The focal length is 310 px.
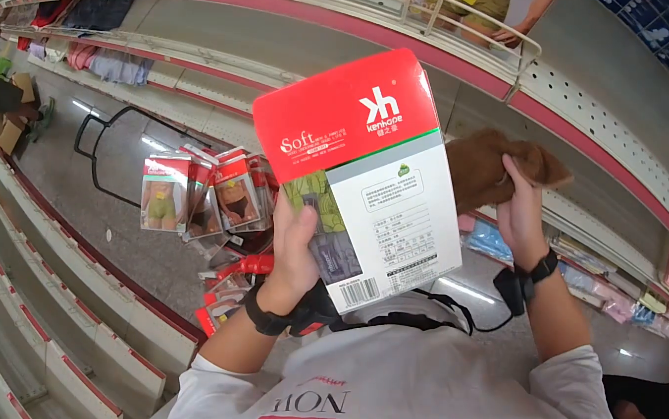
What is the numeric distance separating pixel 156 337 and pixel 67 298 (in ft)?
1.580

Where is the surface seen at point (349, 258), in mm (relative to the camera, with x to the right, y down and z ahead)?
(13, 42, 260)

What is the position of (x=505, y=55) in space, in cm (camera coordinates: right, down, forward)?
(18.8, -16.3, 26.2)

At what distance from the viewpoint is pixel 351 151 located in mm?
221

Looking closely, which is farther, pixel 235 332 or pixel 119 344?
pixel 119 344

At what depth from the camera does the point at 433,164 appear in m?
0.232

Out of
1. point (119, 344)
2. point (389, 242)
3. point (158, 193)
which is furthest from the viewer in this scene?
point (119, 344)

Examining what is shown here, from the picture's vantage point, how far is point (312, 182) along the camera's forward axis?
229mm

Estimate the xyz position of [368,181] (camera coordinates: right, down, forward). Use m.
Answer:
(0.026, -0.021, 0.231)

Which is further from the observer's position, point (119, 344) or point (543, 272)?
point (119, 344)

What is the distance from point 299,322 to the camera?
1.138 feet

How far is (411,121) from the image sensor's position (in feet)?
0.704

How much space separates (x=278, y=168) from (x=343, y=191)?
2.04 inches

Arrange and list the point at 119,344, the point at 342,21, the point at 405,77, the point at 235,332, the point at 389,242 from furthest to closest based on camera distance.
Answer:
the point at 119,344 > the point at 235,332 > the point at 342,21 > the point at 389,242 > the point at 405,77

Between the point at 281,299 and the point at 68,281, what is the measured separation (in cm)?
165.1

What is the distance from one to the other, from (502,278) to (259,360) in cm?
32.5

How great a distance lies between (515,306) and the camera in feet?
1.120

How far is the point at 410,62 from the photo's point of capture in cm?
19.5

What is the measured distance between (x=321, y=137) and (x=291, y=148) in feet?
0.075

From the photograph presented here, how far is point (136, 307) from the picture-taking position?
1.222m

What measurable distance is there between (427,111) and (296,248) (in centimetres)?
14.6

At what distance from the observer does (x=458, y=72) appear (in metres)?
0.302

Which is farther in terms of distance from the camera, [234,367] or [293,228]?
[234,367]
